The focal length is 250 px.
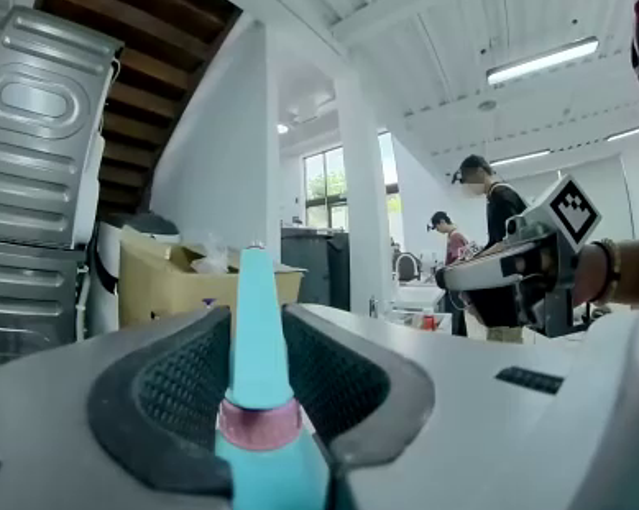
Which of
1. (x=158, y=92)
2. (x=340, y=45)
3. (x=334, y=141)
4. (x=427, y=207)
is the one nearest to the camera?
(x=158, y=92)

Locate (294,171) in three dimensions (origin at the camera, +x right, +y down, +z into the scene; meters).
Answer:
(-0.434, -1.600, 4.595)

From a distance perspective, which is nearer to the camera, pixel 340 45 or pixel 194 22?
pixel 194 22

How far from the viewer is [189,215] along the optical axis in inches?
64.63

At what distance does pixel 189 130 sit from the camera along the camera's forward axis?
5.587 feet

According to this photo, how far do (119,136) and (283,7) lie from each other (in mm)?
1657

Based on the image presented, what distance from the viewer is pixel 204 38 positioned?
118.3 centimetres

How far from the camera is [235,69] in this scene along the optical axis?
1339 mm

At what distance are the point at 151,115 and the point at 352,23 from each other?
1.77m

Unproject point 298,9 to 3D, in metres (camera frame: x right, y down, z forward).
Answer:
(-0.033, -1.556, 1.110)

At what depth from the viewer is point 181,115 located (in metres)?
1.54

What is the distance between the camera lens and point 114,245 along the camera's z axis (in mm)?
1111

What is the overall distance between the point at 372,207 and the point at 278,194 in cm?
80.9

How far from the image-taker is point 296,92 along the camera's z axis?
2.65 metres

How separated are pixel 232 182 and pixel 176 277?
35.07 inches

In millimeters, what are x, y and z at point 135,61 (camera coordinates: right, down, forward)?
(-1169, -1249, 992)

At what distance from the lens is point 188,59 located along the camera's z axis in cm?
122.1

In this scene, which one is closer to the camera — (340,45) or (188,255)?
(188,255)

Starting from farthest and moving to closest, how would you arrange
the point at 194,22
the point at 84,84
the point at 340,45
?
the point at 340,45
the point at 194,22
the point at 84,84

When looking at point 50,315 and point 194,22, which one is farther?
point 194,22

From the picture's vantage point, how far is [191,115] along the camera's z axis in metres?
1.70

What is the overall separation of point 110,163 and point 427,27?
10.092ft

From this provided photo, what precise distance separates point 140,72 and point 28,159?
4.068ft
